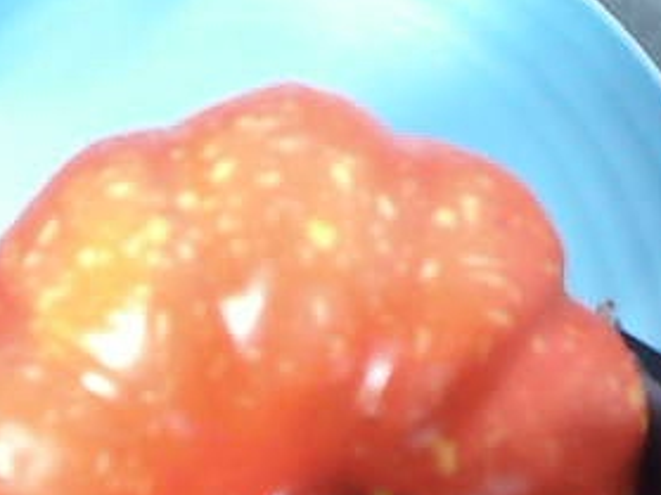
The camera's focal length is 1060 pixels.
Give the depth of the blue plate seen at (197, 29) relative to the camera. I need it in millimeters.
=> 231 mm
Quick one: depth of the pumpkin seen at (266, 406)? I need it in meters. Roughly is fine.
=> 0.10 m
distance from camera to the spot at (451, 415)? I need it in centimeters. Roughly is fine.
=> 10 cm
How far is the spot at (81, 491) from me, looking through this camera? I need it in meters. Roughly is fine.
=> 0.09 m
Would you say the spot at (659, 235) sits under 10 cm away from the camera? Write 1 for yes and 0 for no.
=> 0
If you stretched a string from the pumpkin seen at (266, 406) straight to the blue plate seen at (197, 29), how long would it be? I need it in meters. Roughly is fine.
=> 0.15 m
